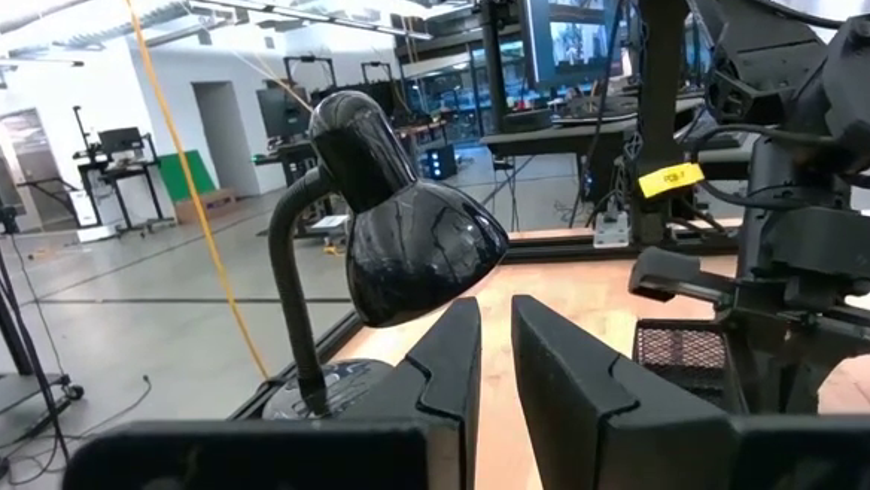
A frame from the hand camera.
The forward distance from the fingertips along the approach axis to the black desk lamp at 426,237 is 21.6 centimetres.
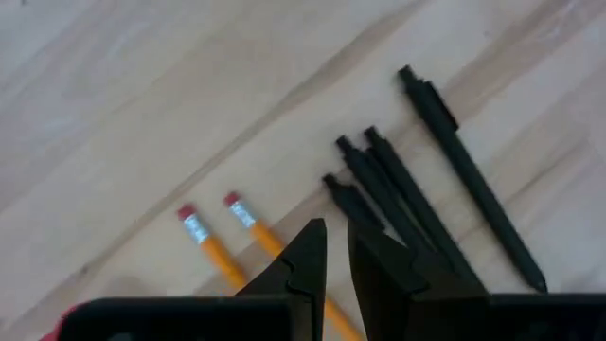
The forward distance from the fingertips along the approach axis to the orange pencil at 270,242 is 4.1 centimetres.
